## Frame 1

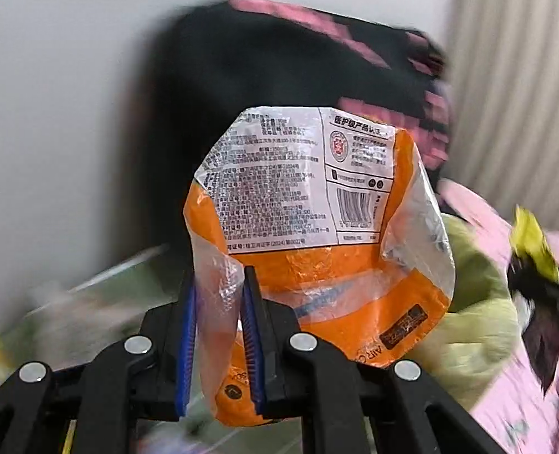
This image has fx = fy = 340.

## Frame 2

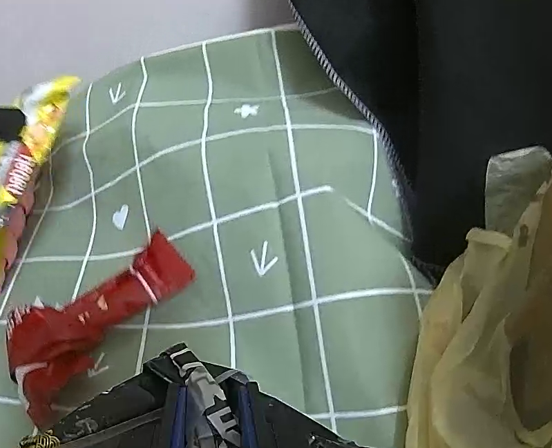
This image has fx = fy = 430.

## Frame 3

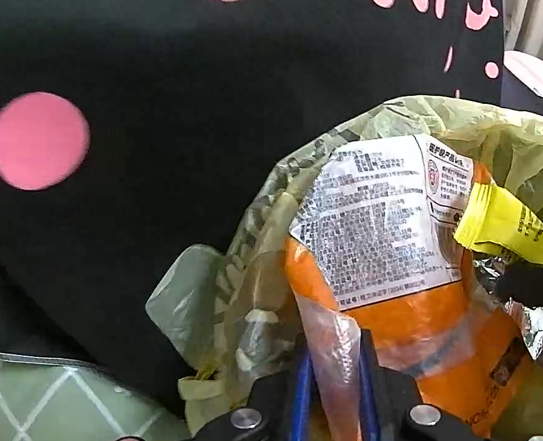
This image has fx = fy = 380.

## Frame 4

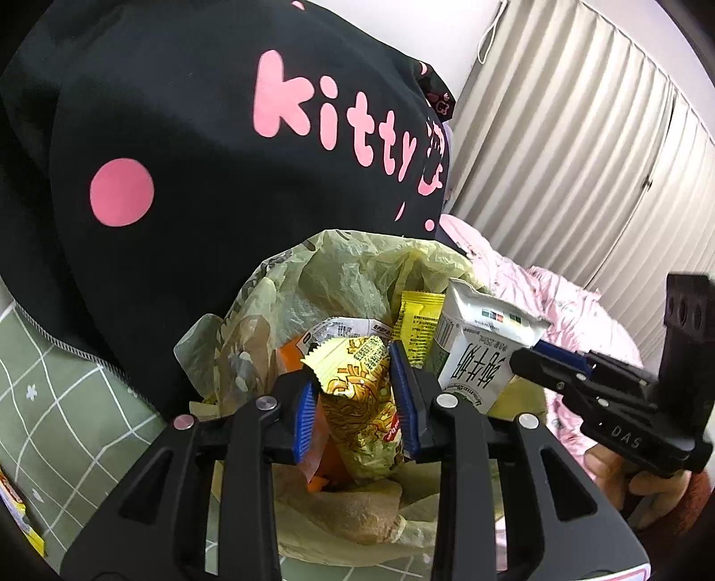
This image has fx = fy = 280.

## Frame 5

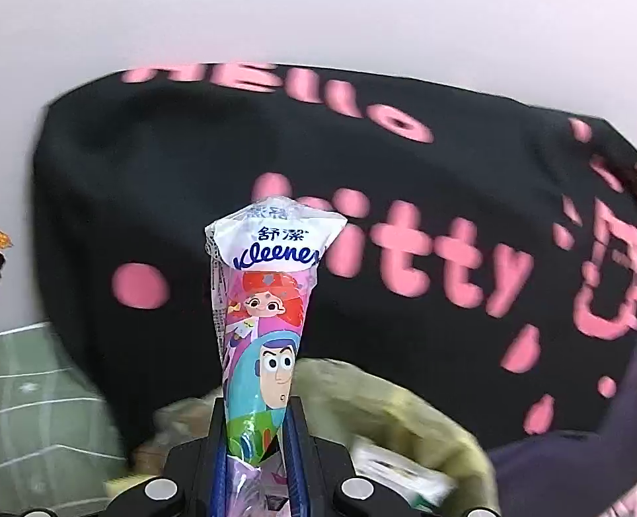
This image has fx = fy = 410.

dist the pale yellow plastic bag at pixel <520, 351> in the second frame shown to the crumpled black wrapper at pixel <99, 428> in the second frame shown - 13.2cm
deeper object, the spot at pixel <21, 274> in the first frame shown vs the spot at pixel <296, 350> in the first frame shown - the spot at pixel <21, 274> in the first frame shown
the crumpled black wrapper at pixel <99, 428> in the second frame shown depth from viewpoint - 9.9cm
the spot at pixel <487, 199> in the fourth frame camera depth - 165.3cm
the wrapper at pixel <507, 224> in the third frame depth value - 13.1cm
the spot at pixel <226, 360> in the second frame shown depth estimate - 19.0cm
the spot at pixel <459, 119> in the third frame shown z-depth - 16.7cm
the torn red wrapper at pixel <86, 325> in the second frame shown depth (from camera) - 18.1cm
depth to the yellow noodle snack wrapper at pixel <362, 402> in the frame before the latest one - 9.8cm
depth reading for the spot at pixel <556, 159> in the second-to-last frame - 127.2cm
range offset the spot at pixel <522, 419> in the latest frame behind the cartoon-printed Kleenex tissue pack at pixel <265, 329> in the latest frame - 40.5cm
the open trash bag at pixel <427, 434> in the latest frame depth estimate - 23.4cm
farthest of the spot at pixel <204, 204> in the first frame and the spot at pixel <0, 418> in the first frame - the spot at pixel <204, 204> in the first frame
